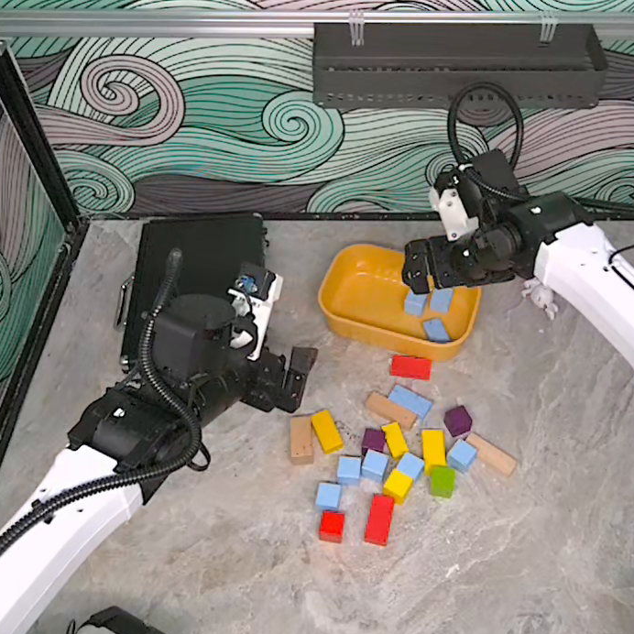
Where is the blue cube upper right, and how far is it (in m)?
(463, 454), 0.908 m
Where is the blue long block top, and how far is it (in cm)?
(410, 399), 98.0 cm
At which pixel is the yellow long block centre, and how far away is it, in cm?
(433, 447), 93.3 cm
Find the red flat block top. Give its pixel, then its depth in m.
(402, 367), 1.042 m
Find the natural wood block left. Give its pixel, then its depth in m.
(302, 431), 0.934 m
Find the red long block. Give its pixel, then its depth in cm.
(378, 519), 87.6 cm
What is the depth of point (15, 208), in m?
1.094
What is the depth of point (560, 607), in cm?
81.0
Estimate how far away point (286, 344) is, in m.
1.062
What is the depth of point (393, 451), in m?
0.930
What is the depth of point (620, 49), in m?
1.030
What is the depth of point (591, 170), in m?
1.212
